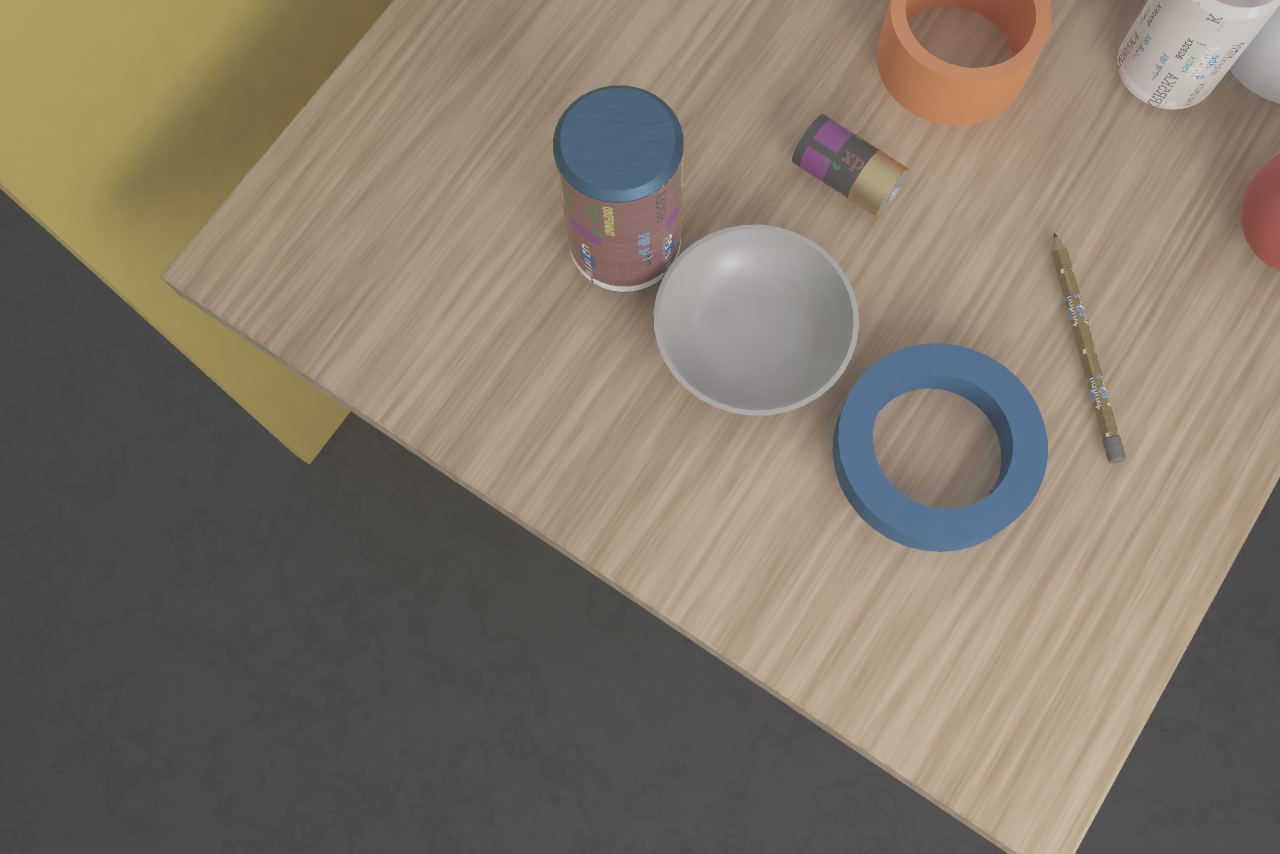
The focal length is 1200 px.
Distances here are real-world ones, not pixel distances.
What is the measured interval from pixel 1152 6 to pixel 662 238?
31.4 cm

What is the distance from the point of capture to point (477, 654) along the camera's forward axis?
1.261m

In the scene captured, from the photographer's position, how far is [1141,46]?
2.318 feet

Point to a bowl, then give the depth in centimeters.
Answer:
[756,320], 69.9 centimeters

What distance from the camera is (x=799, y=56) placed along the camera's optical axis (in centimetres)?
75.4

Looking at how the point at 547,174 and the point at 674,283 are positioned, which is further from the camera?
the point at 547,174

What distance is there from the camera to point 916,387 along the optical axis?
685 mm

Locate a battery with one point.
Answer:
(849, 165)

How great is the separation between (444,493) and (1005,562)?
0.771 metres

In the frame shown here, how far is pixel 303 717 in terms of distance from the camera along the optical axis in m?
1.246

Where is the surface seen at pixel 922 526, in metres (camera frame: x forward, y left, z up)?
(0.642, -0.151, -0.053)

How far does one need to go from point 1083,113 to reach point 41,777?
1154 millimetres

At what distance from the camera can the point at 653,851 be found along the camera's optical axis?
1.202 metres

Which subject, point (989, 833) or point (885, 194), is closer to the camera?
point (989, 833)

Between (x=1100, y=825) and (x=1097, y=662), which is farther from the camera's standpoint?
(x=1100, y=825)

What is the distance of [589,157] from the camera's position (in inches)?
23.60

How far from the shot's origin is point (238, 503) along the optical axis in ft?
4.306

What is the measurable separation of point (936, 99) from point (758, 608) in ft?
1.050

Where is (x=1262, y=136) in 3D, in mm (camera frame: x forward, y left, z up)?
(732, -378, 177)
